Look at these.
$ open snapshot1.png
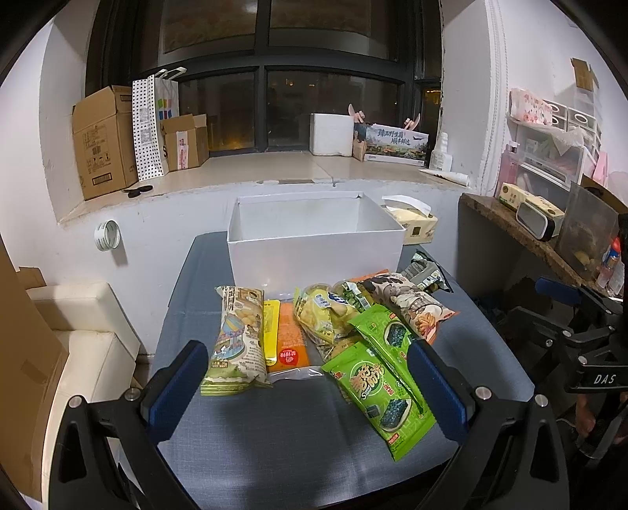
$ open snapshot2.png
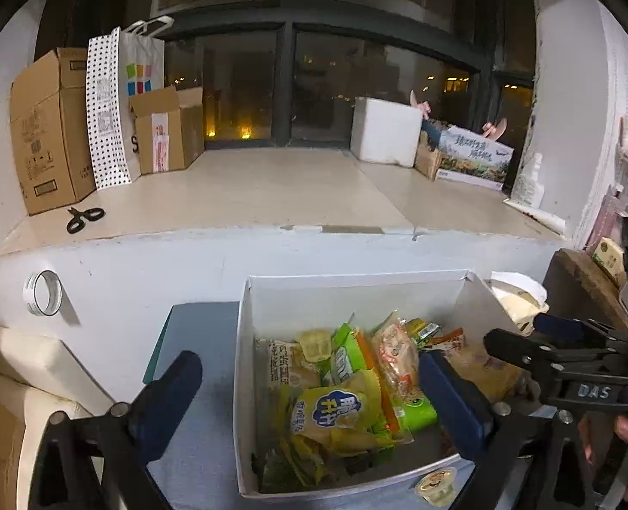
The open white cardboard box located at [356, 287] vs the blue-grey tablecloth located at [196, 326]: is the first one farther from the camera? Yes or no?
No
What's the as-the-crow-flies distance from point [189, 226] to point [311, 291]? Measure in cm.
19.4 cm
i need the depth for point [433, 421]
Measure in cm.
22.6 cm
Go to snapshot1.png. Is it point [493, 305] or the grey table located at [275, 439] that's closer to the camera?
The grey table located at [275, 439]
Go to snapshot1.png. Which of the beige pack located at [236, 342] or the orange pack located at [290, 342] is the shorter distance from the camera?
The beige pack
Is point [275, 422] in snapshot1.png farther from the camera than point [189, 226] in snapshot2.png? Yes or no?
No
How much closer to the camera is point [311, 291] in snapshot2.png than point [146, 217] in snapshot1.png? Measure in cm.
25.8 cm
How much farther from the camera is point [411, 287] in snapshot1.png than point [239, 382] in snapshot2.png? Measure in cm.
15.5 cm
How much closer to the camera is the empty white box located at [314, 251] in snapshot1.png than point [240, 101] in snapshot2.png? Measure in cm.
34.9 cm
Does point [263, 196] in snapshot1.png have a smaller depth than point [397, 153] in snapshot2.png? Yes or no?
Yes
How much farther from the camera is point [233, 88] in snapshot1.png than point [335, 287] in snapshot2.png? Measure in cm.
52.4 cm
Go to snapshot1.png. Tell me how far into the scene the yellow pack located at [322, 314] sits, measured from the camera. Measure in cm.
30.6 cm
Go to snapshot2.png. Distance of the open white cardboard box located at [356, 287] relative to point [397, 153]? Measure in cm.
53.5 cm
